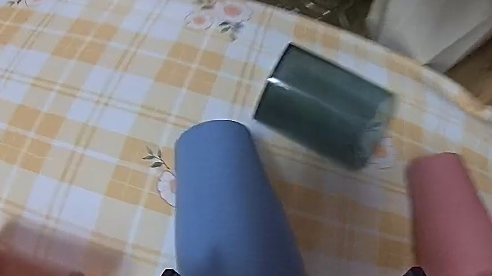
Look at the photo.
- Which side of the blue cup at column 235, row 243, right or left, should a spoon go if it must sit between the blue cup at column 235, row 243 and the green cup at column 313, row 102 in the picture?
- right
- If the image were rotated 180 degrees, which side of the green cup at column 313, row 102 would the blue cup at column 235, row 243 be on, left or right?
- right
